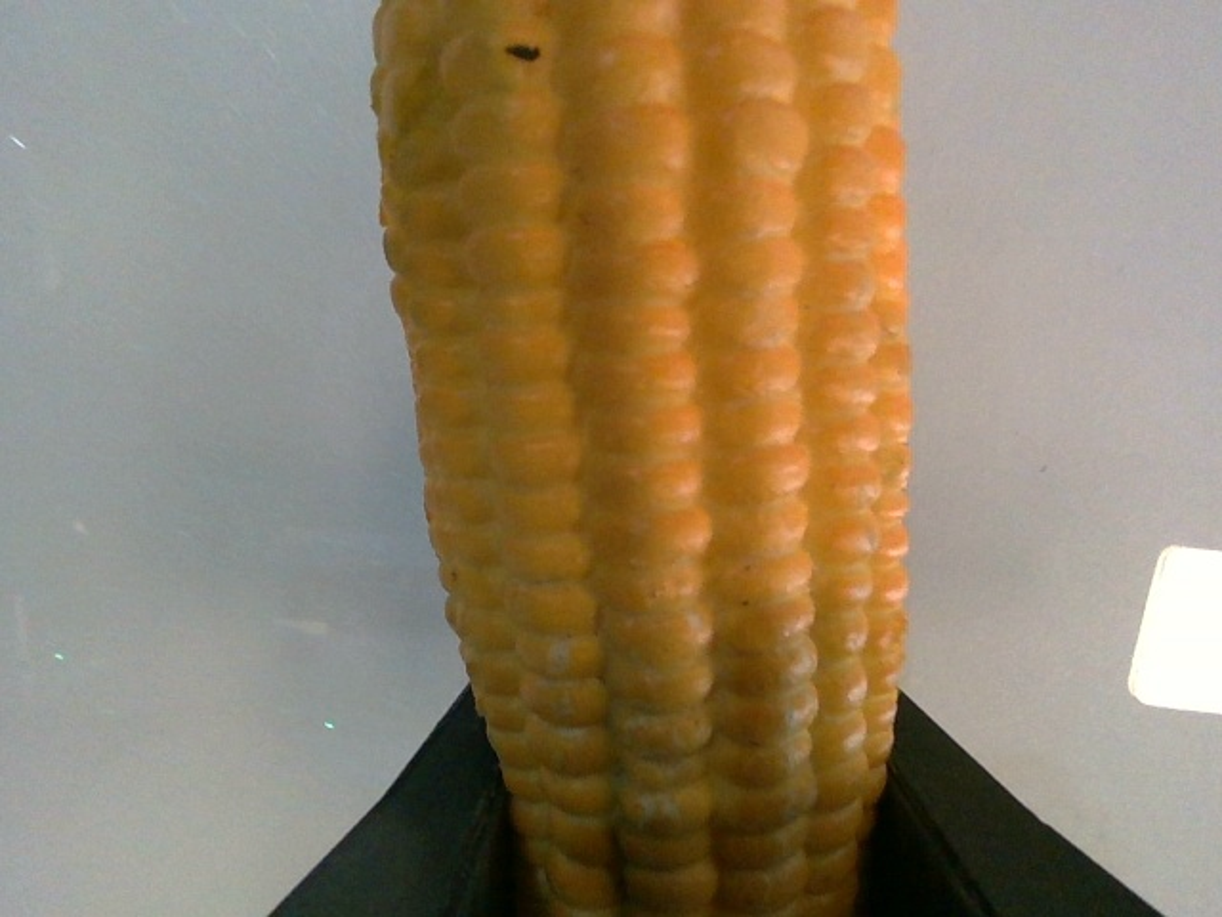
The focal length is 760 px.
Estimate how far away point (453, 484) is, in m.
0.062
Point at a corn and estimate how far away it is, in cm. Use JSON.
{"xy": [642, 209], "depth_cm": 5.4}
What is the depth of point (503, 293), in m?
0.057
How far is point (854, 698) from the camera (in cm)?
6.4
